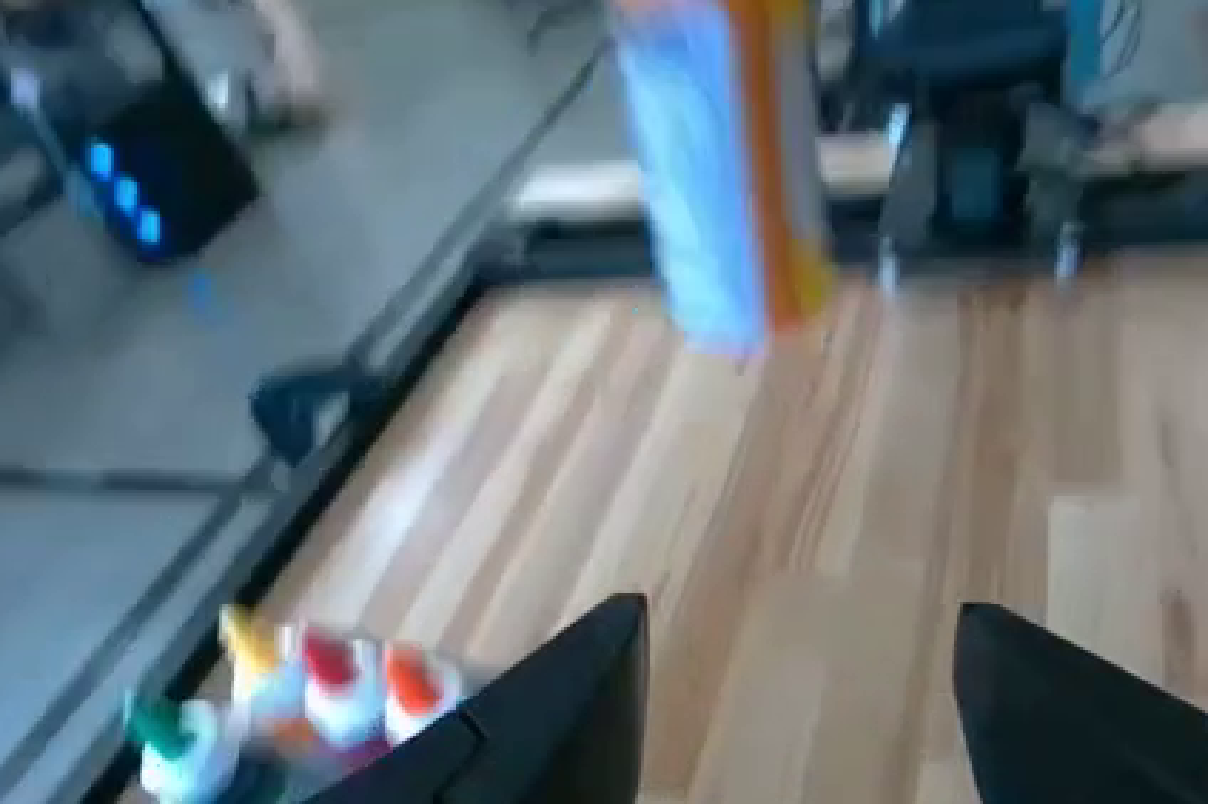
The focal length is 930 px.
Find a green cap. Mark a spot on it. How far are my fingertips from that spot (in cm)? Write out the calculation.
Where the fingertips would meet: at (821, 647), depth ≈ 11.0 cm
Green cap: at (149, 711), depth ≈ 29.8 cm
Ahead = object depth - fingertip depth = 29.8 - 11.0 = 18.8 cm
Right of the fingertips ≈ -20.1 cm
Down from the fingertips ≈ 5.4 cm
Straight-line distance = sqrt(ahead^2 + right^2 + down^2) = sqrt(18.8^2 + (-20.1)^2 + 5.4^2) = 28.0 cm
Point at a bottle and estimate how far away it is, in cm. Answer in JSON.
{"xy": [423, 677], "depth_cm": 29.5}
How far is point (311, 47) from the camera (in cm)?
453.2
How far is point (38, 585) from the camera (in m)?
1.98
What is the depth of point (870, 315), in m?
0.57
